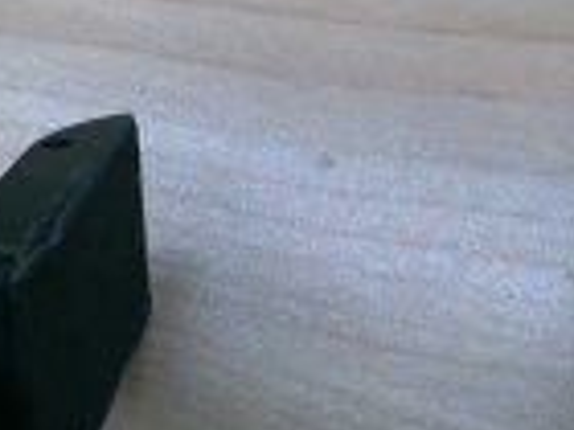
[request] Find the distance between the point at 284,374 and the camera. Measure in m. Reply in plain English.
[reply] I'd estimate 0.104m.
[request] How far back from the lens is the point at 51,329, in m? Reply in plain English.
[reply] 0.072m or so.
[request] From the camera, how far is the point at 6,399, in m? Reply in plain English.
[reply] 0.069m.
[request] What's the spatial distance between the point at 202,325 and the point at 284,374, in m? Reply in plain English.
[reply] About 0.011m, straight-line.
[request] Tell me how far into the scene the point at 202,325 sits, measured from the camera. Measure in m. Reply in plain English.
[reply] Approximately 0.106m.
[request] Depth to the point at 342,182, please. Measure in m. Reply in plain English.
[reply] Roughly 0.113m.
